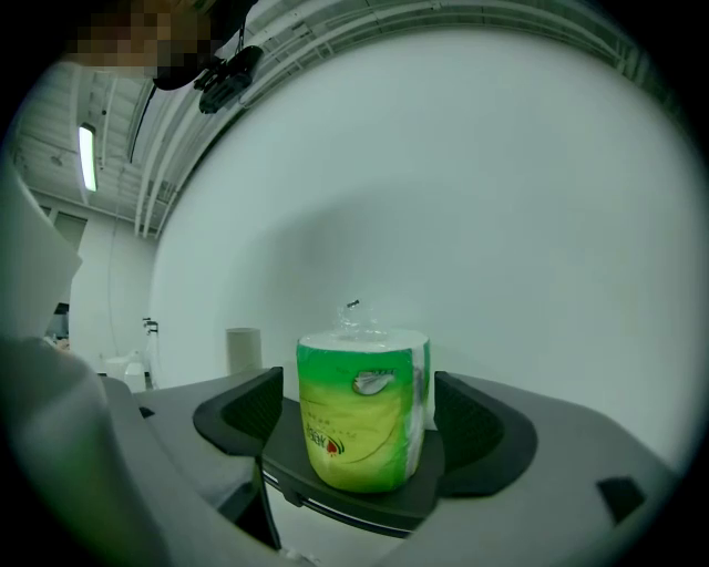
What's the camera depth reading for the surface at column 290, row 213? Approx. 0.219 m.
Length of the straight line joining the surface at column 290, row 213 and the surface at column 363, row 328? Approx. 0.186 m.
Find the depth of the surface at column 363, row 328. Approx. 0.158 m.
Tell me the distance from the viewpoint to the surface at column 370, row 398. Approx. 0.070 m.
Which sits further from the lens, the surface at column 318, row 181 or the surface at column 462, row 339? The surface at column 318, row 181.
